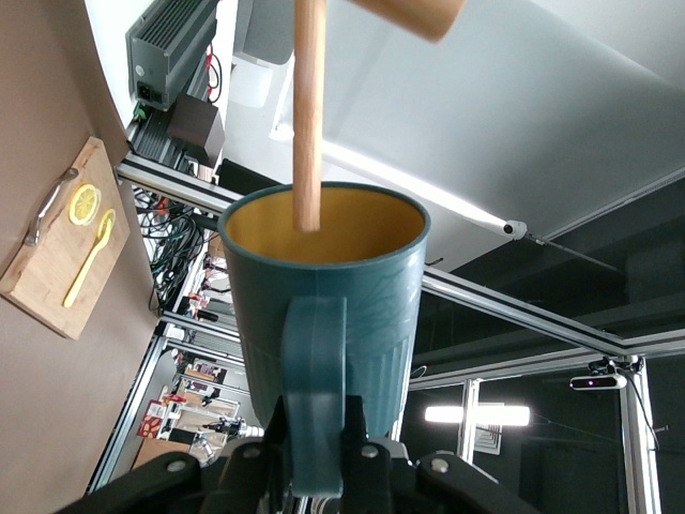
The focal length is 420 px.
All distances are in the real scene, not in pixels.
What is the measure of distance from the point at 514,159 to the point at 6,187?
2.986 metres

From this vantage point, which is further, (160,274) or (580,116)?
(580,116)

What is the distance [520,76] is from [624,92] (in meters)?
0.572

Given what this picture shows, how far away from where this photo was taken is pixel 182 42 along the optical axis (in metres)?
0.647

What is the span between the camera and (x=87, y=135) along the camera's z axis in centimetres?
56.6

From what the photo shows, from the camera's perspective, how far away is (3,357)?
1.814 feet

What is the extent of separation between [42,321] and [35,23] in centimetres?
41.9

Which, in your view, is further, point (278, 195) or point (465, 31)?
point (465, 31)

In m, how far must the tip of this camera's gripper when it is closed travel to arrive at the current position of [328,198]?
0.094

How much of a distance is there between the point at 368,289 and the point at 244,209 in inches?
2.51

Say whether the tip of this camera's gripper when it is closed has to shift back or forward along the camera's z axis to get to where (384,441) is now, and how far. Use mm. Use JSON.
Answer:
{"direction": "back", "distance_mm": 32}

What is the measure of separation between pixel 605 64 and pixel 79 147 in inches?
100.48

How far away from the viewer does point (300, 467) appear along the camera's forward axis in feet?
0.421

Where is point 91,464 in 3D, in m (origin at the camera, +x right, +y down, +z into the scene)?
(-0.859, 0.685, 1.389)

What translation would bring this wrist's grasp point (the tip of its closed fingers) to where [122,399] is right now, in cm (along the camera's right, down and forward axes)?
(-83.4, 46.1, 139.2)

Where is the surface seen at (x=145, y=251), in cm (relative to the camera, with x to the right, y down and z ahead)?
(-54.3, -2.8, 111.8)

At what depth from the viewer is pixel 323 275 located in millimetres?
123

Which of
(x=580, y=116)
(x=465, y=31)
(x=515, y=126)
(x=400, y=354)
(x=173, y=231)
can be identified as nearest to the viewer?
(x=400, y=354)

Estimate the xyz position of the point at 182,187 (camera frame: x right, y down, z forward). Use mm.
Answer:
(-285, -128, 721)

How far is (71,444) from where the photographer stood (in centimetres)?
106.7

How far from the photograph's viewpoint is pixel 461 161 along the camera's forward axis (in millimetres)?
3041

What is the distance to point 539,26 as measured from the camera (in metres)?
2.093

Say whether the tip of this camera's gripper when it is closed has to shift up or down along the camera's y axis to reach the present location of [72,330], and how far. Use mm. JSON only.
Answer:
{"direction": "down", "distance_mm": 59}

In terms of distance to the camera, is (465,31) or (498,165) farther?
(498,165)

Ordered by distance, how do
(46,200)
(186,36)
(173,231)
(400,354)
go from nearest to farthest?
1. (400,354)
2. (46,200)
3. (186,36)
4. (173,231)

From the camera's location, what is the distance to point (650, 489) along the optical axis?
82.2 centimetres

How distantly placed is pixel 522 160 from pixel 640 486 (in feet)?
8.104
